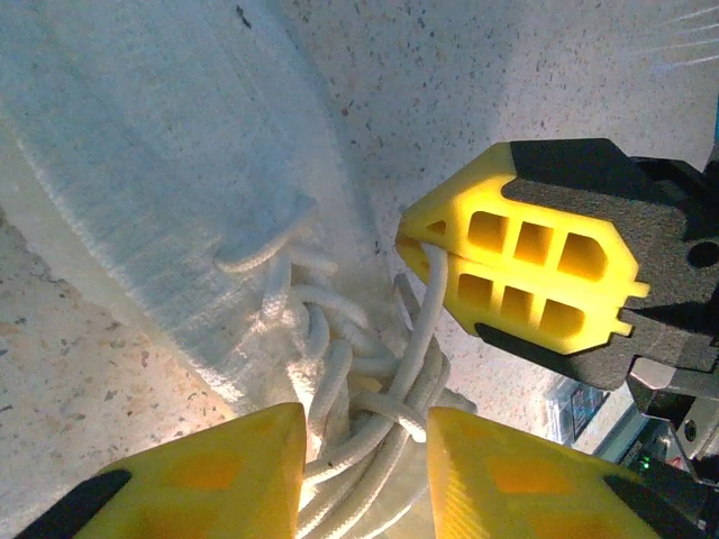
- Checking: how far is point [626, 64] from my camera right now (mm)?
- 325 mm
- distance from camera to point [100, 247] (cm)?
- 9.6 cm
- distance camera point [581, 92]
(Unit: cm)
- 28.6 cm
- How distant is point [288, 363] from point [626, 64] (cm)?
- 35.4 cm
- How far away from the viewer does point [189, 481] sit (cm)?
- 6.9 cm
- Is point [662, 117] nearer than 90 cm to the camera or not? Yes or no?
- yes
